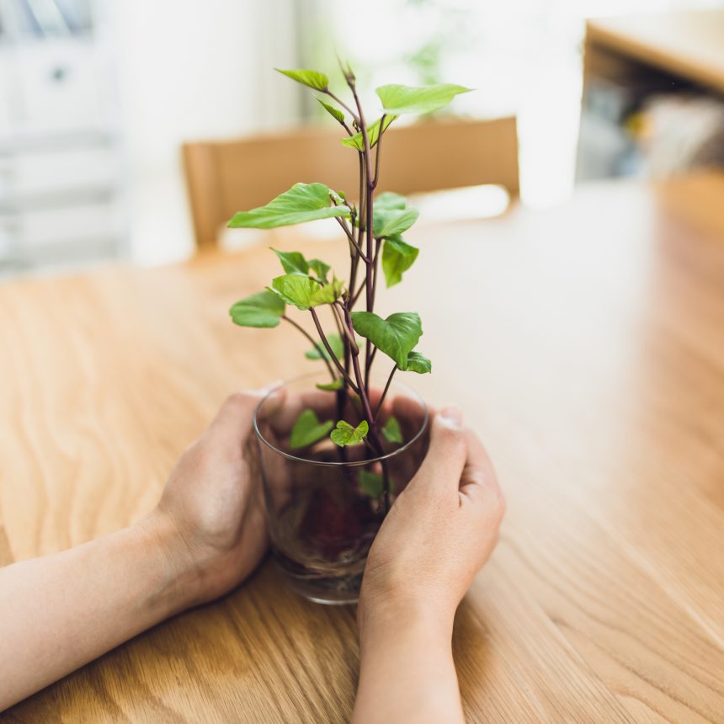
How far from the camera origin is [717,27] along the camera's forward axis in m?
2.02

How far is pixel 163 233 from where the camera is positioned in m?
3.28

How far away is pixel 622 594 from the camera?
2.16 feet

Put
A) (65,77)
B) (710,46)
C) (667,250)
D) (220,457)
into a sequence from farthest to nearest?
(65,77) > (710,46) > (667,250) > (220,457)

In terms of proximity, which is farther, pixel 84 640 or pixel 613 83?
pixel 613 83

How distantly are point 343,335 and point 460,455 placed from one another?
0.13m

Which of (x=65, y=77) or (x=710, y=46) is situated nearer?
(x=710, y=46)

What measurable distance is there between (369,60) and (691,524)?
252cm

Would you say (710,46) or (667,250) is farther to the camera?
(710,46)

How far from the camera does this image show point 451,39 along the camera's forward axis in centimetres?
287

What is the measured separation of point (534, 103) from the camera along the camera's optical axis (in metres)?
3.14

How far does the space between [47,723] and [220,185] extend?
0.88 meters

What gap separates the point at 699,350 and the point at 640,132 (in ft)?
4.02

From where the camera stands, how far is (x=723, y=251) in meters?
1.20

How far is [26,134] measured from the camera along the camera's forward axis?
2.55m

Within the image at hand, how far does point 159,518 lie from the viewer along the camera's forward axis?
66 centimetres

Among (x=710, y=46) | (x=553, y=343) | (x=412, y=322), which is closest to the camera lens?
(x=412, y=322)

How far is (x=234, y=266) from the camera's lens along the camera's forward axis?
1.19 m

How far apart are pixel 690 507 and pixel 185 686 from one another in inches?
17.8

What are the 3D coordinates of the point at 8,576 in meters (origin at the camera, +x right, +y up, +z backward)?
(-0.26, -0.15, -0.61)

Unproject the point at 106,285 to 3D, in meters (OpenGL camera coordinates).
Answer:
(-0.35, 0.10, -1.15)

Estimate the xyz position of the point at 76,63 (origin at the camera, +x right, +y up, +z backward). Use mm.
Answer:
(-852, 889, -2506)

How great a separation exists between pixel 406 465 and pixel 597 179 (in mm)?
1783
